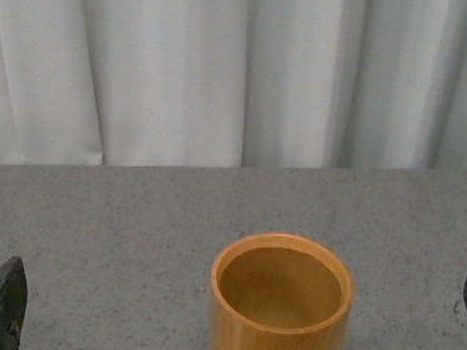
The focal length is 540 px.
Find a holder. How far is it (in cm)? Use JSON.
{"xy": [281, 345], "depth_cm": 29.0}
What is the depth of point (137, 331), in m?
0.440
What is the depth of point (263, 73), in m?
0.636
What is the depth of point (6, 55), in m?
0.578
